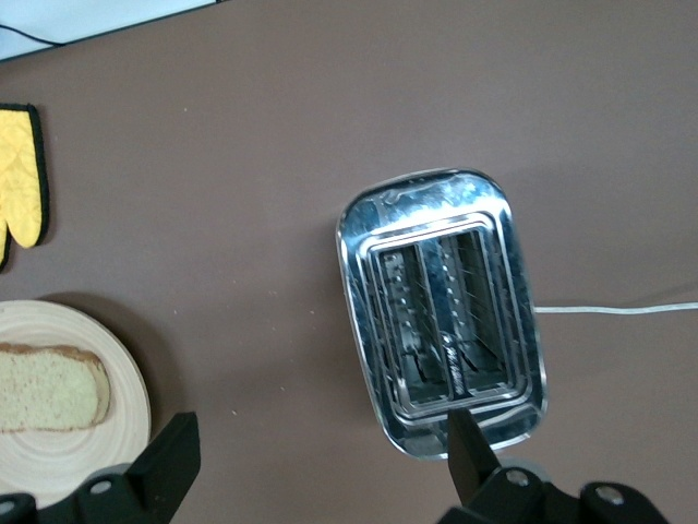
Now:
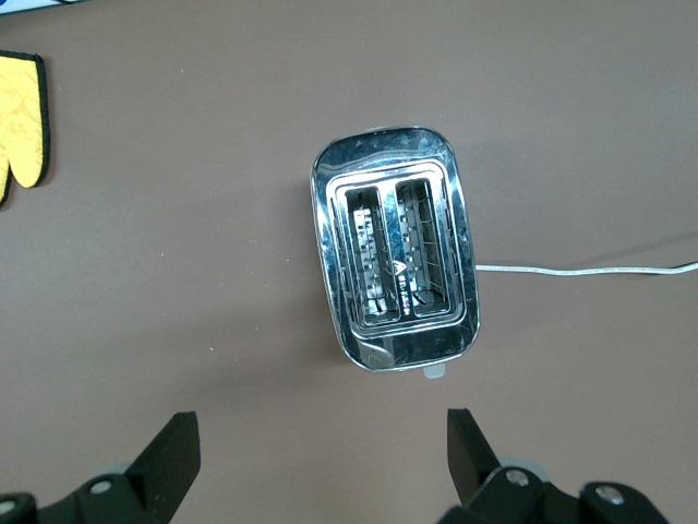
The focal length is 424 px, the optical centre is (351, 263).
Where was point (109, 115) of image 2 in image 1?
[109, 163]
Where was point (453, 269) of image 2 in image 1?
[511, 335]
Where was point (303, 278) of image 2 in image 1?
[331, 331]
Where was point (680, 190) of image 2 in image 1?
out of view
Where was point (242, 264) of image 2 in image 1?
[262, 319]
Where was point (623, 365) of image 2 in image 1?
out of view
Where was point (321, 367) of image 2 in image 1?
[355, 428]
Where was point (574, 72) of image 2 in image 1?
[630, 80]
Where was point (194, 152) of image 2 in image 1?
[203, 198]
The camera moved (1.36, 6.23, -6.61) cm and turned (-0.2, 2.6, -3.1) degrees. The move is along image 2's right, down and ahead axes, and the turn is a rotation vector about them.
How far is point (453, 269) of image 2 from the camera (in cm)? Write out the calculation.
In image 1: (511, 335)
Lens distortion: small
Without the rotation = (511, 335) rotated by (0.2, -2.6, 3.1) degrees = (485, 340)
Parallax in y = 340 - 269 = 71 px
Pixels from centre = 340 - 263 = 77 px
Depth = (focal length * move down - pixels from centre * move ahead) / parallax = (424 * 6.23 - 77 * (-6.61)) / 71 = (2641.52 - (-508.97)) / 71 = 3150.49 / 71 = 44.4 cm
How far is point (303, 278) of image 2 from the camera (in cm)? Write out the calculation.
In image 1: (331, 331)
Lens distortion: small
Without the rotation = (331, 331) rotated by (0.2, -2.6, 3.1) degrees = (308, 328)
Parallax in y = 328 - 278 = 50 px
Pixels from centre = 328 - 263 = 65 px
Depth = (focal length * move down - pixels from centre * move ahead) / parallax = (424 * 6.23 - 65 * (-6.61)) / 50 = (2641.52 - (-429.65)) / 50 = 3071.17 / 50 = 61.4 cm
